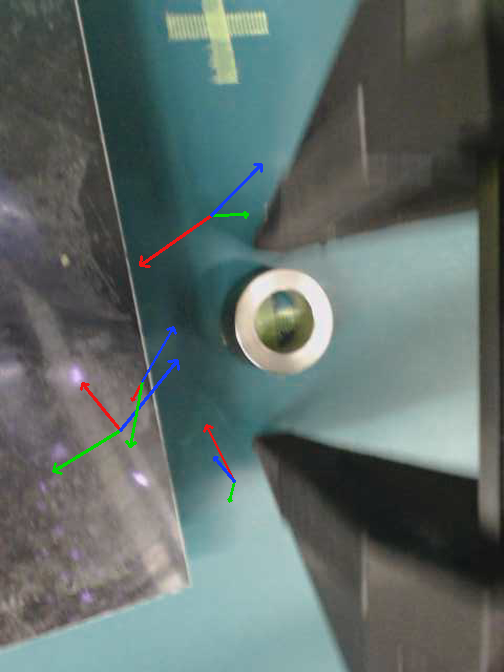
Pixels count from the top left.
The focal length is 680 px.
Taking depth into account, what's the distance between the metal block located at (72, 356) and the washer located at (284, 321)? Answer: 6cm
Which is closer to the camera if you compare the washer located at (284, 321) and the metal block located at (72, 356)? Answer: the metal block
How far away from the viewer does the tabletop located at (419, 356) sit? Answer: 18cm
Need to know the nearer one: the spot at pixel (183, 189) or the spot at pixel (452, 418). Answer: the spot at pixel (183, 189)
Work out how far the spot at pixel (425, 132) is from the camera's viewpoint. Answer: 8cm
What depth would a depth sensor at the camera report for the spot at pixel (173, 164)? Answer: 15cm
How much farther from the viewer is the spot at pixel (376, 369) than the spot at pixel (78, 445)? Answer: 5cm
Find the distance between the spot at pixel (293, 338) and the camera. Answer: 16cm
